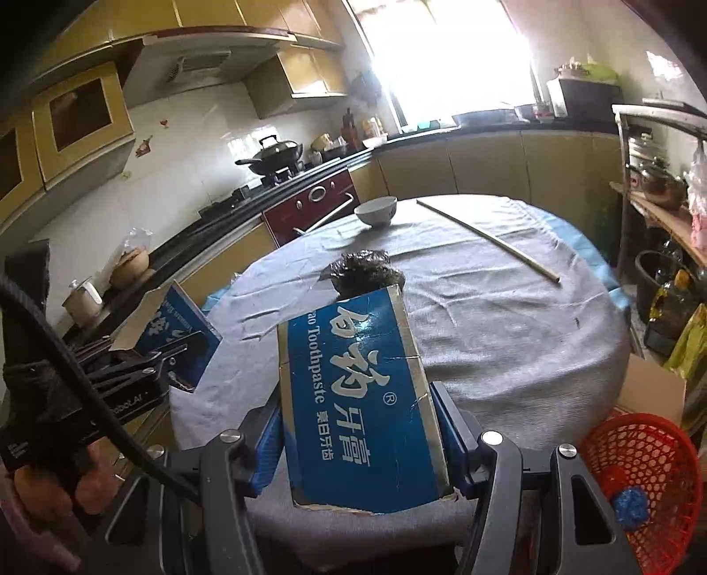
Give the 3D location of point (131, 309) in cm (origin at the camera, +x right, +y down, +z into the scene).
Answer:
(-53.9, -0.6, 47.9)

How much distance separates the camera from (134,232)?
71.4cm

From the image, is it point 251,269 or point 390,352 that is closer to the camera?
point 390,352

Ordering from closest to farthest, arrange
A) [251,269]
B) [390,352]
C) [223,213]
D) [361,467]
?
[361,467], [390,352], [251,269], [223,213]

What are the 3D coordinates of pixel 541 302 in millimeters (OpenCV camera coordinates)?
(231, -12, 286)

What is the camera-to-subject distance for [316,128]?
5.747 ft

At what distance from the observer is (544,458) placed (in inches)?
2.44

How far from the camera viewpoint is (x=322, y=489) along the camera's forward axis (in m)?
0.069

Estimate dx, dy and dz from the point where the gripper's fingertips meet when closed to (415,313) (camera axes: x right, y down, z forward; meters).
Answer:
(0.075, -0.034, 0.228)

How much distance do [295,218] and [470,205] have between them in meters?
0.609

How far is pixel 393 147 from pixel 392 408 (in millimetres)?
1614

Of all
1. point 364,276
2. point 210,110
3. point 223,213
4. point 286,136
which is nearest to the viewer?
point 364,276

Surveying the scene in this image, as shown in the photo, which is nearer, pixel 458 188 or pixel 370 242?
pixel 370 242

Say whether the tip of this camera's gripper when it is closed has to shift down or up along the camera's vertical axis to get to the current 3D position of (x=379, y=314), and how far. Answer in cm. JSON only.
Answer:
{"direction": "up", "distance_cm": 3.6}

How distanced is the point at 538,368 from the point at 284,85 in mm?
1722

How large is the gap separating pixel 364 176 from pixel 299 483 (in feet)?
4.834

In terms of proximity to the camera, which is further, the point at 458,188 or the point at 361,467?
the point at 458,188

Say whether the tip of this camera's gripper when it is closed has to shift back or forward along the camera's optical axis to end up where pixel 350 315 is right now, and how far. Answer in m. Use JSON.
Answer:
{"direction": "back", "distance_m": 0.026}

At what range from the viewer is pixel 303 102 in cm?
135.8

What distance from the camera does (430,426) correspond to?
0.267 ft

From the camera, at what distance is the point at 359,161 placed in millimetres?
1280

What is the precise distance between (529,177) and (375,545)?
155.6 cm

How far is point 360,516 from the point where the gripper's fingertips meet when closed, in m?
0.137

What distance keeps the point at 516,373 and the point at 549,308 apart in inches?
4.39

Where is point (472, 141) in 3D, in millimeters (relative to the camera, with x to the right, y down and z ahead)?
(601, -896, 1134)

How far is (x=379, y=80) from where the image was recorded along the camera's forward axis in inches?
57.80

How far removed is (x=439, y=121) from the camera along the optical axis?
152.6 centimetres
